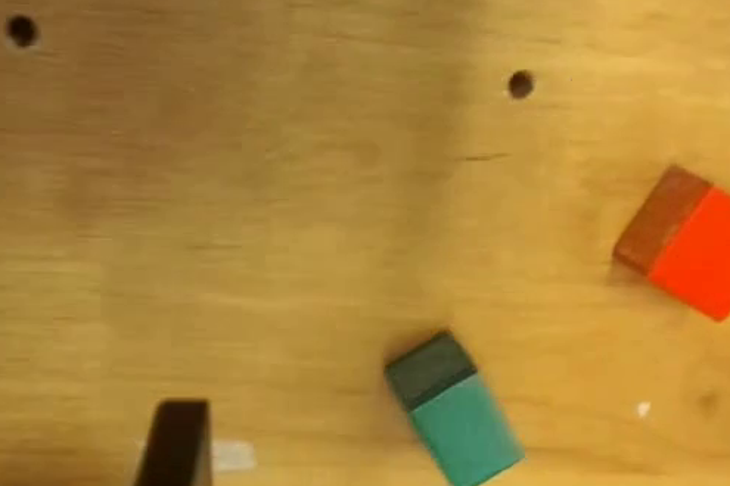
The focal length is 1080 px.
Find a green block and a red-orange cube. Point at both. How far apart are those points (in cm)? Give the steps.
Green block: at (434, 376), depth: about 37.3 cm
Red-orange cube: at (696, 243), depth: about 36.7 cm
Gap across the image: about 9.9 cm
Depth gap = 37.3 - 36.7 = 0.6 cm
Total distance = sqrt(gap across the image^2 + depth gap^2) = sqrt(9.9^2 + 0.6^2) = 9.9 cm
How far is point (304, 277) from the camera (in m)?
0.37
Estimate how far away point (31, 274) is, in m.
0.35
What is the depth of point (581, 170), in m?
0.37
